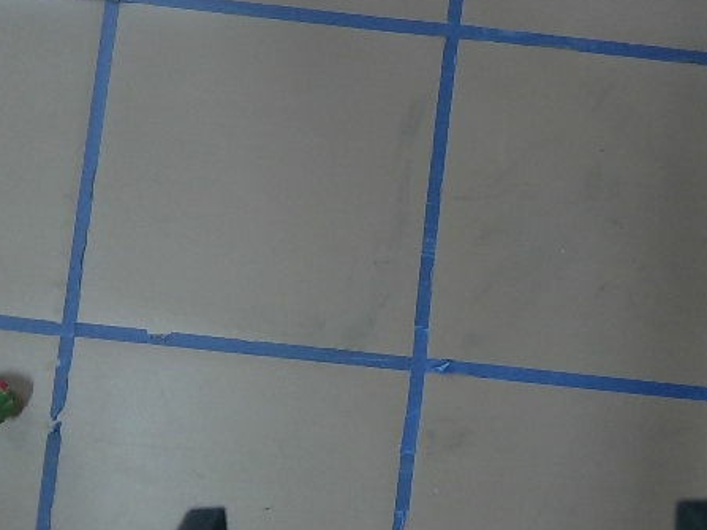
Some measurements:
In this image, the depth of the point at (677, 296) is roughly 504mm.
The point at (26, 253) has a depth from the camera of 519mm.
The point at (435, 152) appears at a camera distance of 512mm.
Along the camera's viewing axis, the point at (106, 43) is 521mm out.
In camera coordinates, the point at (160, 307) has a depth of 515mm.
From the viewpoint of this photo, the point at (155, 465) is 512mm away.
